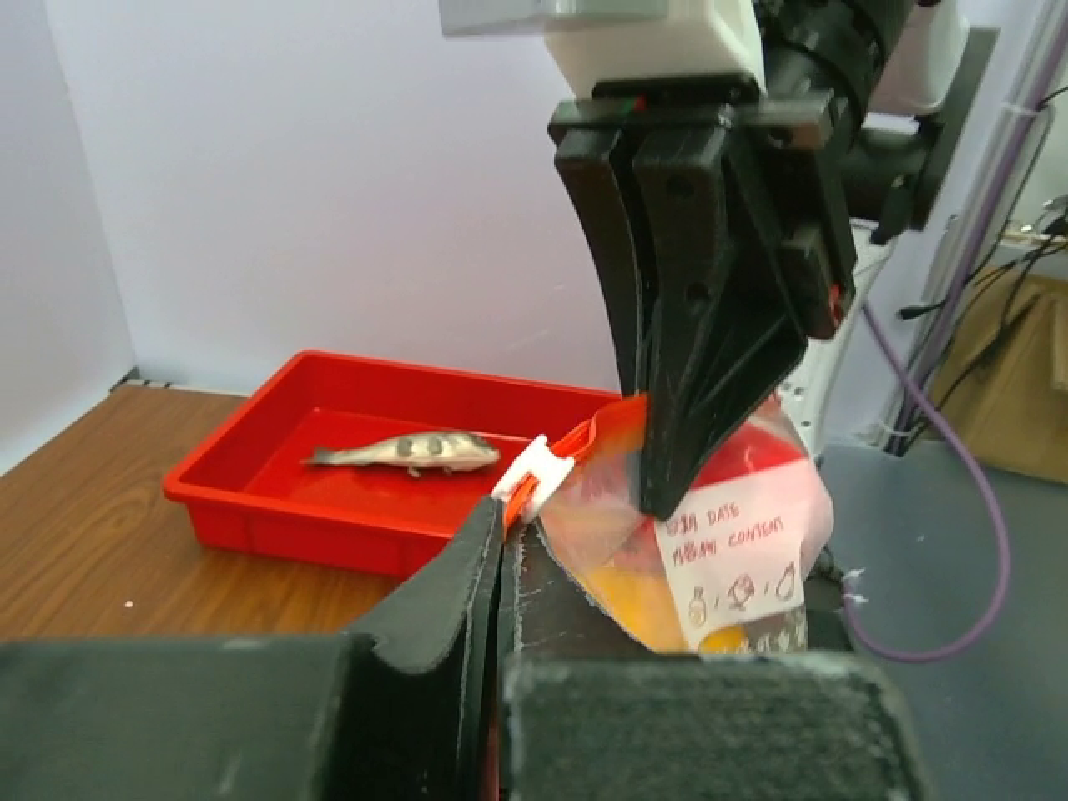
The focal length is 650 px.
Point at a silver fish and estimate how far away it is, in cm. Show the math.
Position in the image: (454, 451)
Edge pixels: (313, 465), (492, 446)
Apparent span = sqrt((492 - 313)**2 + (465 - 446)**2) = 180 px
Actual span ~ 20.0 cm
Distance from the camera = focal length * actual span / apparent span = 650 * 20.0 / 180 = 72.2 cm
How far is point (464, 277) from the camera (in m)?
0.81
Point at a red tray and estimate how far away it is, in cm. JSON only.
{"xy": [384, 521], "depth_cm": 54.4}
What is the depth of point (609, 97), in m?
0.18
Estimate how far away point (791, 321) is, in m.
0.21
